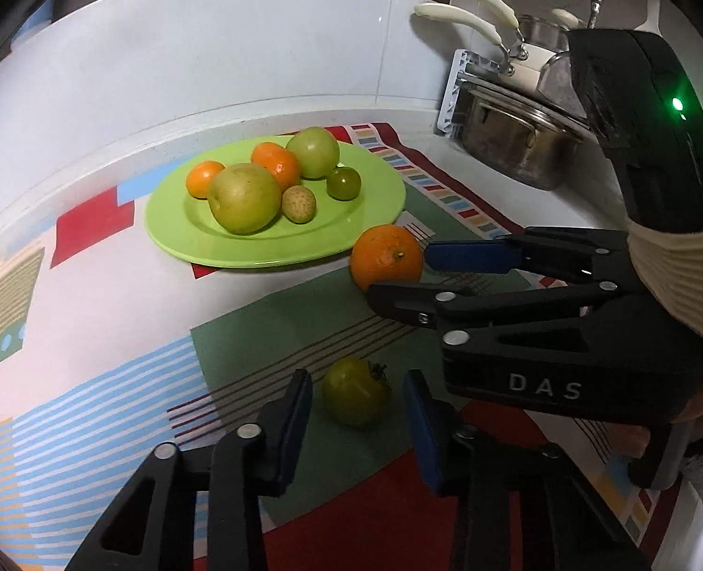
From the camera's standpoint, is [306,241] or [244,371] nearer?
[244,371]

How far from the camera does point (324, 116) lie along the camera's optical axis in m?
0.332

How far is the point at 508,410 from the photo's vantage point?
127 mm

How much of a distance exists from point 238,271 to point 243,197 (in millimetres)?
47

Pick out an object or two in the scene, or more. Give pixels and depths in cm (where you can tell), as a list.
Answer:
- patterned cloth (101,313)
- orange (384,254): 14.8 cm
- small green tomato (355,391): 10.7 cm
- cream sleeve (691,276)
- steel pot (511,139): 32.4 cm
- plate (181,237): 17.0 cm

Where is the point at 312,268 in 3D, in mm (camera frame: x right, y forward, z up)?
(-24, 182, 10)

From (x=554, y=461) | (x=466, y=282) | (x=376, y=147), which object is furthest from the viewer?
(x=376, y=147)

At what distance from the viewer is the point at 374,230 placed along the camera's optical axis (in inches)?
6.20

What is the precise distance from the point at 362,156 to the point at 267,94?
0.498 ft

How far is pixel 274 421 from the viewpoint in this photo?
0.080m

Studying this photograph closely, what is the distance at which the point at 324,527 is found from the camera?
0.281 ft

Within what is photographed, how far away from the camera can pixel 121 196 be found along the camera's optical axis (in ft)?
0.727

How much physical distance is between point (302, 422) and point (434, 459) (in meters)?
0.047

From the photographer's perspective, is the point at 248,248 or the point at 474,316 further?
the point at 248,248

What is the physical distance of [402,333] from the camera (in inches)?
6.12

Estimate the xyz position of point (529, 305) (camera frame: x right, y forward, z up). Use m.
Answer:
(0.057, 0.080, -0.006)

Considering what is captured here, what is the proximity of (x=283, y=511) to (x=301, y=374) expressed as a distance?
0.060 meters

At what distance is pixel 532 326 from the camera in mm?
67
